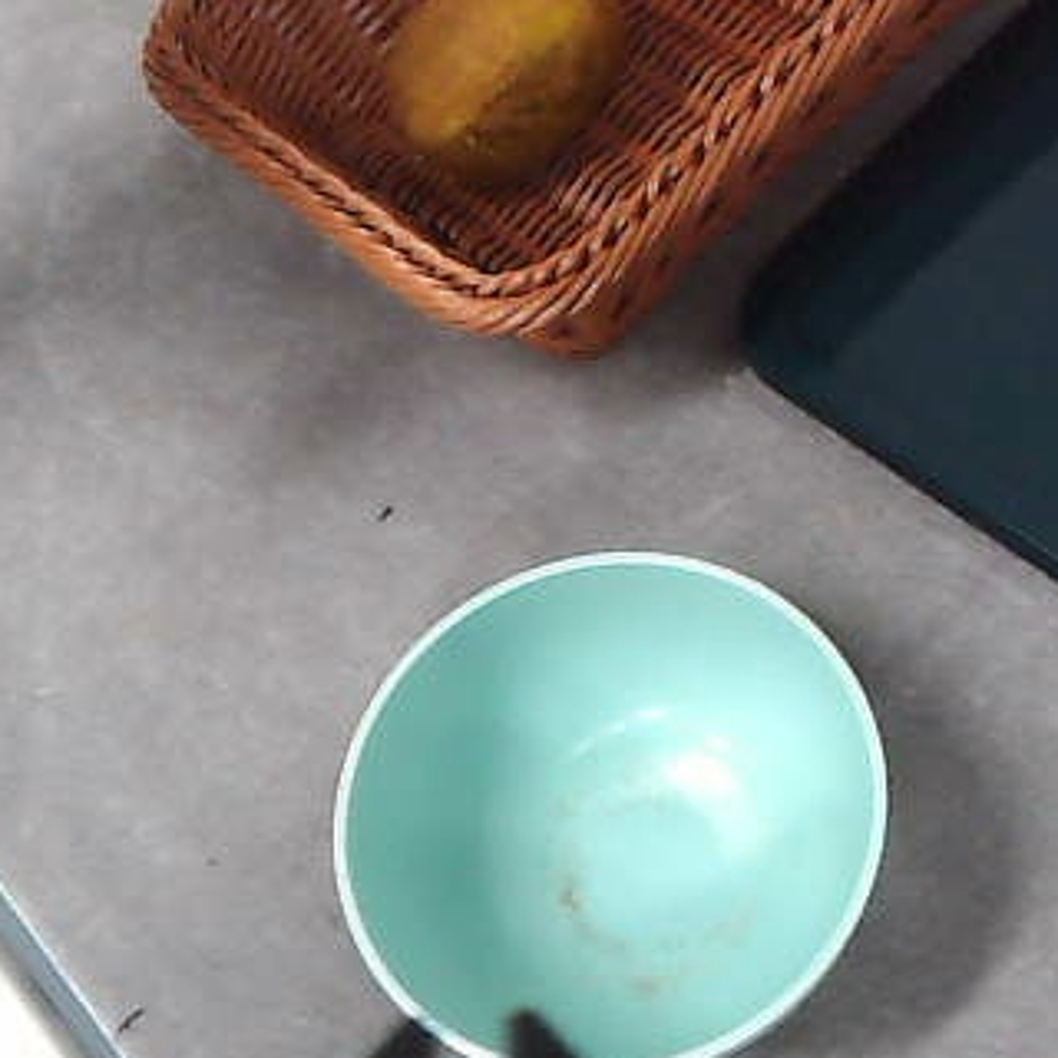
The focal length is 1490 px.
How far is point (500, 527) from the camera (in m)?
0.420
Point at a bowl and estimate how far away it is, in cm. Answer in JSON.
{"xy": [613, 791], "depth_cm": 37.1}
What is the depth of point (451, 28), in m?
0.419
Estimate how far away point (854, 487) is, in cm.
39.1
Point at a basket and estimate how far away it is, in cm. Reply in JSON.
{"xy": [266, 41], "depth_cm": 47.5}
